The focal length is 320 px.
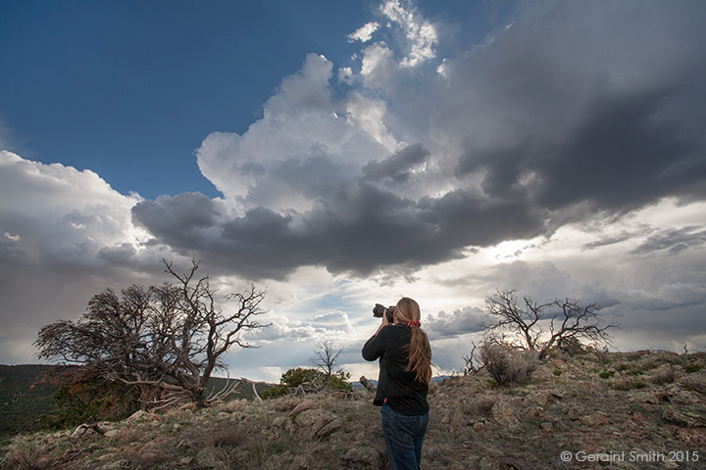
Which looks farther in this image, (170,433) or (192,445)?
(170,433)

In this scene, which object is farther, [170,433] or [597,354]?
[597,354]

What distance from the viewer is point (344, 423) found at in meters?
7.13

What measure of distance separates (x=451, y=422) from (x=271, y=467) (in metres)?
4.07

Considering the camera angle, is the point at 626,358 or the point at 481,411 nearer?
the point at 481,411

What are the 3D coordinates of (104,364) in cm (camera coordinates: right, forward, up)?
(-1100, 1428, -575)

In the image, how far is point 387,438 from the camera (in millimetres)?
3371

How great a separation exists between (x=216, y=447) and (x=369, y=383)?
9121mm

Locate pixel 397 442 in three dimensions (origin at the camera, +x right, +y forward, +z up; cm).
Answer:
(46, 330, -212)

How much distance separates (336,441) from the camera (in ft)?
19.8

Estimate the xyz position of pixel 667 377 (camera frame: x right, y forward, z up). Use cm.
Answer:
(740, 760, -336)

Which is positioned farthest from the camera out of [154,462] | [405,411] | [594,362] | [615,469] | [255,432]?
[594,362]

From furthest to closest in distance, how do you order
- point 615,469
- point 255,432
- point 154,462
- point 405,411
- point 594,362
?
1. point 594,362
2. point 255,432
3. point 154,462
4. point 615,469
5. point 405,411

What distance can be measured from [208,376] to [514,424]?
11672 mm

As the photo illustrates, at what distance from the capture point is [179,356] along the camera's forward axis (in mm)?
13031

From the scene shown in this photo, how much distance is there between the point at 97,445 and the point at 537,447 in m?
8.99

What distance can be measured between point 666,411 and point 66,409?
29304 millimetres

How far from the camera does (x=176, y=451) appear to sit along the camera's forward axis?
609cm

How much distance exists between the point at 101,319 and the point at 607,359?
24.1 meters

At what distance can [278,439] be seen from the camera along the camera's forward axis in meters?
6.56

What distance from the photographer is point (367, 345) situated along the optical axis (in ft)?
11.7

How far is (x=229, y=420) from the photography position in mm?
7988

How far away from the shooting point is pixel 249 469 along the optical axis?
16.2 feet
